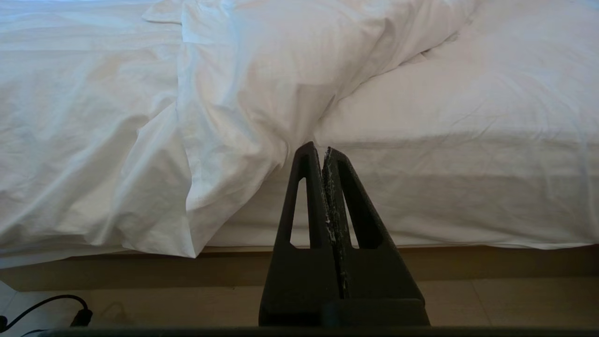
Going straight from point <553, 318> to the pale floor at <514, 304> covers 8.4 cm.
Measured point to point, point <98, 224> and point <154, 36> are 29.5 cm apart.
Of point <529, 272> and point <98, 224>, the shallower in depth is point <98, 224>.
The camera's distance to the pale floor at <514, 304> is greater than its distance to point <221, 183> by 41.0 cm.
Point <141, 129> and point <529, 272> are 91.1 cm apart.
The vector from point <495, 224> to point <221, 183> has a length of 44.6 cm.
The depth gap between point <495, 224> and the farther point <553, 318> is 21.4 cm.
